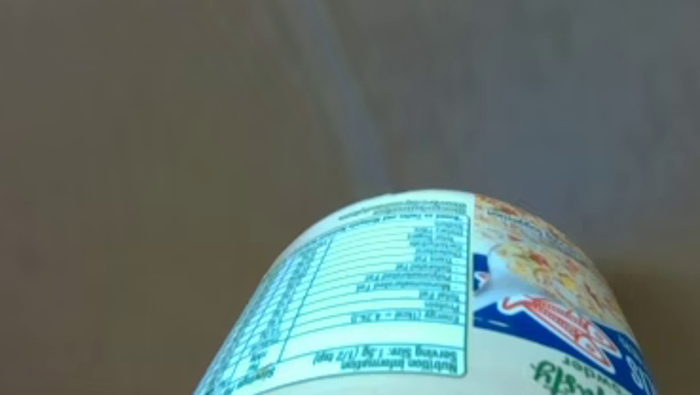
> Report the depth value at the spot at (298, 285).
0.085 meters
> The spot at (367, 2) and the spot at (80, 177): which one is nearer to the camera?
the spot at (367, 2)
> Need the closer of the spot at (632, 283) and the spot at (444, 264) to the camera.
the spot at (444, 264)
